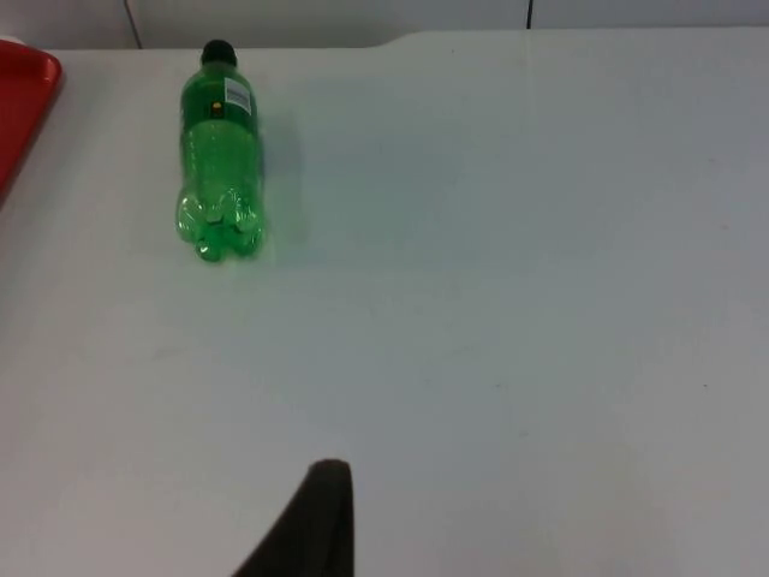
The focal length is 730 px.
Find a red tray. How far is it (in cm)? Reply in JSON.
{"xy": [30, 72], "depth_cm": 69.8}
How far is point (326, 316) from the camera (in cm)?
51.0
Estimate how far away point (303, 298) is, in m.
0.521
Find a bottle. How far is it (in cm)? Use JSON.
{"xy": [220, 213], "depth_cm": 51.3}
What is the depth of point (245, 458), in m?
0.442
